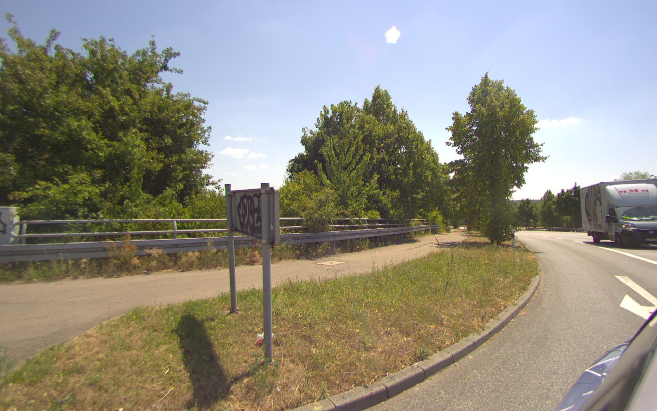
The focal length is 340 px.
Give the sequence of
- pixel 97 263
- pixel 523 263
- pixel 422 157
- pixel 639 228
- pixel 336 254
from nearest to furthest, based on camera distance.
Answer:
pixel 97 263 → pixel 523 263 → pixel 336 254 → pixel 639 228 → pixel 422 157

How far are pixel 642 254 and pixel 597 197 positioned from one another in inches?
316

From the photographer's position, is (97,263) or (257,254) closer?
(97,263)

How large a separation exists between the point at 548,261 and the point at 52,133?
14.4 m

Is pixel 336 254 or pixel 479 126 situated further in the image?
pixel 479 126

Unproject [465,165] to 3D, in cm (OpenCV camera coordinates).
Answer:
(730, -180, 1760)

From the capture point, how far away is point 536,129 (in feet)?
54.6

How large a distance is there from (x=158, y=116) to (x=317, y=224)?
5595 millimetres

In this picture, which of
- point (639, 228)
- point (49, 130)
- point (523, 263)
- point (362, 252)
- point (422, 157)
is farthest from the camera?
point (422, 157)

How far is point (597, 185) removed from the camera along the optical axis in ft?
63.0

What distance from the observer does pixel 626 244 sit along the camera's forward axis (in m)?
16.3

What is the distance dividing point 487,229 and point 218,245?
1419cm

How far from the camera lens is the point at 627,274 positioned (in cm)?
833

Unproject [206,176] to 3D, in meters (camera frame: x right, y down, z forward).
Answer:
(-3.95, -0.79, 11.44)

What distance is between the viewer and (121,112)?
10.2m

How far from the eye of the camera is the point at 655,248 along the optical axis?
14973 millimetres

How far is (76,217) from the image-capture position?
7947mm

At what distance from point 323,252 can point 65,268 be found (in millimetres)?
6596

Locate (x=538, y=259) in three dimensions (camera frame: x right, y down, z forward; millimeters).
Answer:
(6886, 1785, 10920)

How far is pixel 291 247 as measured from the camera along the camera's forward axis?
9.91 m

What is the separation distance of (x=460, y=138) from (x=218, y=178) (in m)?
12.7

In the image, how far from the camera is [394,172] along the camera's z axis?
58.5ft

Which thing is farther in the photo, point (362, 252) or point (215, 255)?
point (362, 252)
